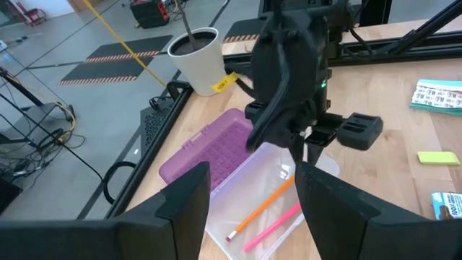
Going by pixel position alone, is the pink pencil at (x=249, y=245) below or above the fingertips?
In the 2D image, the pink pencil at (x=249, y=245) is below the fingertips.

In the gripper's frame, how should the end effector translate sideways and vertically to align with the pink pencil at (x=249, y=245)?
To center the pink pencil at (x=249, y=245) on the tool axis, the gripper moves 14 millimeters to the right and 223 millimeters down.

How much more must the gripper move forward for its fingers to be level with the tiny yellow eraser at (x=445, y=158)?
It's 223 millimeters.

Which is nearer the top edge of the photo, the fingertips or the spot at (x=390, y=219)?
The fingertips are nearer the top of the photo than the spot at (x=390, y=219).

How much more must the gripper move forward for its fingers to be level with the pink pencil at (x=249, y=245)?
It's 173 millimeters.

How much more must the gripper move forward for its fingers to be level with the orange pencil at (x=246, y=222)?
It's 203 millimeters.

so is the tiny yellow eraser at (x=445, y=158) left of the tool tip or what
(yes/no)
no

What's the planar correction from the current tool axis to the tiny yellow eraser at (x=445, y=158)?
The gripper should go 314 millimeters to the right and 103 millimeters down.

